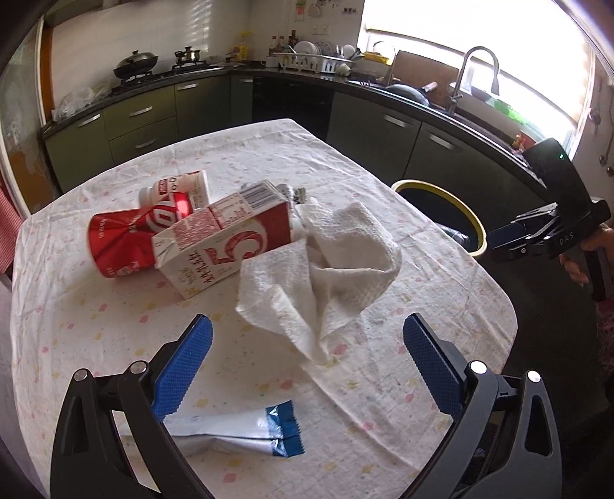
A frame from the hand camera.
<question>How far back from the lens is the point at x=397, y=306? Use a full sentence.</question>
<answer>From where the picture was taken, the point at x=397, y=306 is about 20.2 centimeters away.</answer>
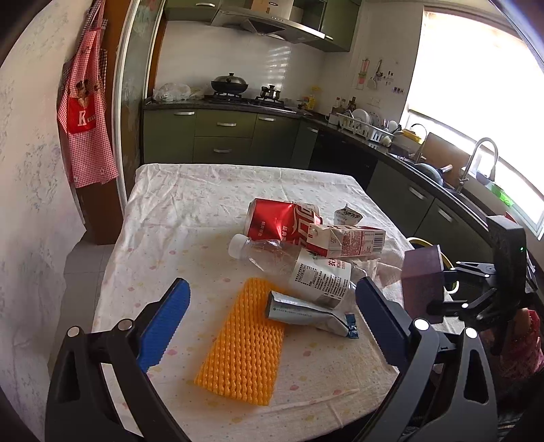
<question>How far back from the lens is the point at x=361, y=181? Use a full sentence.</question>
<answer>From where the picture was taken, the point at x=361, y=181 is about 114.5 centimeters away.</answer>
